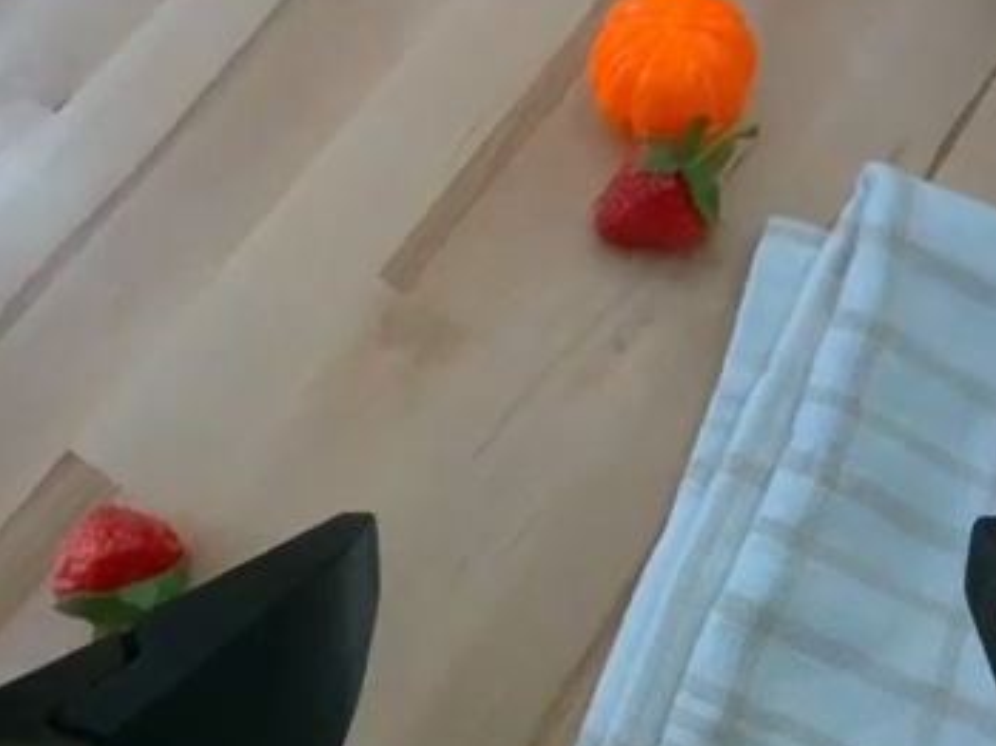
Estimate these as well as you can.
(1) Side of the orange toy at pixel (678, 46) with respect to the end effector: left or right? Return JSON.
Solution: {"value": "right"}
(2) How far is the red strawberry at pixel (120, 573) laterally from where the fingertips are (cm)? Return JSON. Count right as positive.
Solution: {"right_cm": -14}
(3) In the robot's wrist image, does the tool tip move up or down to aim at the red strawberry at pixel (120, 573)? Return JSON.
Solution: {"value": "down"}
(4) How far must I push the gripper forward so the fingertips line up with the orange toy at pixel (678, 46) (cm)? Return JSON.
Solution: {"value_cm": 20}
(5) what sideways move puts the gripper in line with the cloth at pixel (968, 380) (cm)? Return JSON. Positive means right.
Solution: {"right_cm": 9}
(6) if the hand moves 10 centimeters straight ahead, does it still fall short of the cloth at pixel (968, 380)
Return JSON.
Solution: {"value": true}
